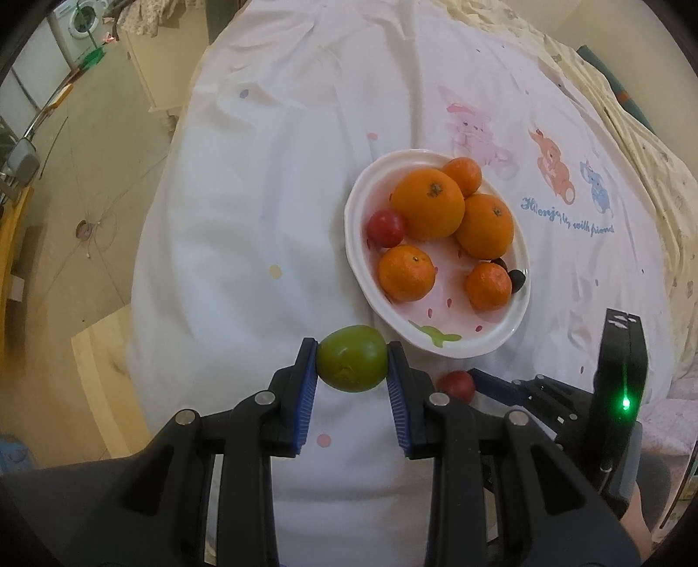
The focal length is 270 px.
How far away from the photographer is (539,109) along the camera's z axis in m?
0.357

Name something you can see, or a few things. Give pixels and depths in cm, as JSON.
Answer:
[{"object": "white printed cotton cloth", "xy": [270, 184], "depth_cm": 19.4}]

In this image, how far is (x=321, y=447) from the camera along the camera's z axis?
0.166 meters

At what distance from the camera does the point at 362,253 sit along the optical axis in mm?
204

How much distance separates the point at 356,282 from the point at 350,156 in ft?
0.389

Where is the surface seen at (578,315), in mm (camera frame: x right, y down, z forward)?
(305, 48, 262)

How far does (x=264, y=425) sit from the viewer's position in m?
0.069

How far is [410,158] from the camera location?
235 millimetres

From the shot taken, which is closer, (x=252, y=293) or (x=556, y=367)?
(x=252, y=293)

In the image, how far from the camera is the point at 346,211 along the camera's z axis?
0.203 meters

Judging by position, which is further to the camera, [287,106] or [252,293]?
[287,106]

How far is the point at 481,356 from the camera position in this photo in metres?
0.224

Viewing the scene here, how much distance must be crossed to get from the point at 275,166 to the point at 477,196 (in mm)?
180

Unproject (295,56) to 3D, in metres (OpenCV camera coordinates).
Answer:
(-0.067, -0.274, 0.239)

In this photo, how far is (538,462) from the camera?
0.157ft

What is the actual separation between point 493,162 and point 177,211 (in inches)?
13.75

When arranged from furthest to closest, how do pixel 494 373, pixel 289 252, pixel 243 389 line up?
1. pixel 494 373
2. pixel 289 252
3. pixel 243 389

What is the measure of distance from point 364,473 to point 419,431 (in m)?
0.142
